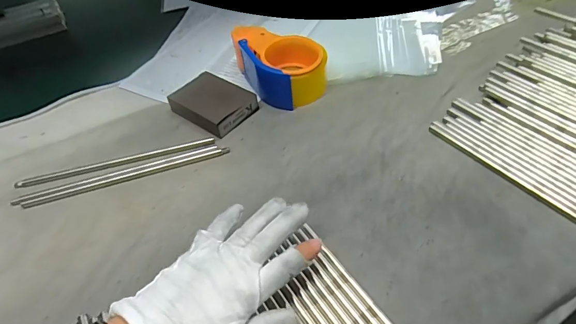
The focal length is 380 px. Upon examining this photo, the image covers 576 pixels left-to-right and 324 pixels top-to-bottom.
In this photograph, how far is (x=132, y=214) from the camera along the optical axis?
386 millimetres

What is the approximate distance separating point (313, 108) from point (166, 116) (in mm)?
194

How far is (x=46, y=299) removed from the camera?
1.068 ft

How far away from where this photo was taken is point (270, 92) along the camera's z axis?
48.6 centimetres

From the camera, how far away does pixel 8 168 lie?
1.478 feet

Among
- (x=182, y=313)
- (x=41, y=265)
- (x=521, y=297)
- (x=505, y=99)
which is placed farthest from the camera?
(x=505, y=99)

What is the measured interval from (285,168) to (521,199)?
9.22 inches

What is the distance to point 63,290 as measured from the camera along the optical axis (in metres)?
0.332

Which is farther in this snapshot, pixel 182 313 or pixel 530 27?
pixel 530 27

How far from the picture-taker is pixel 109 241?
0.369 meters

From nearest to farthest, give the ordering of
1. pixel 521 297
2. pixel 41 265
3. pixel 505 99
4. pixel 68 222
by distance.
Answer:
pixel 521 297, pixel 41 265, pixel 68 222, pixel 505 99

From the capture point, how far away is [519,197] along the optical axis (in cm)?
36.1

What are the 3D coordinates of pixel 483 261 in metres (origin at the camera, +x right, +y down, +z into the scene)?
(0.165, 0.084, 0.320)

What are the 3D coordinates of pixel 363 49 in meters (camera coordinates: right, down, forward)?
(0.110, -0.163, 0.550)

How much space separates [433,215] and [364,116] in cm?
15.5

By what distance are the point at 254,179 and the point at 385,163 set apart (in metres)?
0.143

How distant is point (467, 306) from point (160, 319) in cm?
22.9

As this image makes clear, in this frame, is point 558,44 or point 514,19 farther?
point 514,19

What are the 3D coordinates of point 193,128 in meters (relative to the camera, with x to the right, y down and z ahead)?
(-0.120, -0.043, 0.478)

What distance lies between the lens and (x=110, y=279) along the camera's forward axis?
34.0cm

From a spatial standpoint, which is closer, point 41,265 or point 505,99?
point 41,265

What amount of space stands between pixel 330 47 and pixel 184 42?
247mm

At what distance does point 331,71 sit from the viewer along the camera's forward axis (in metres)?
0.516
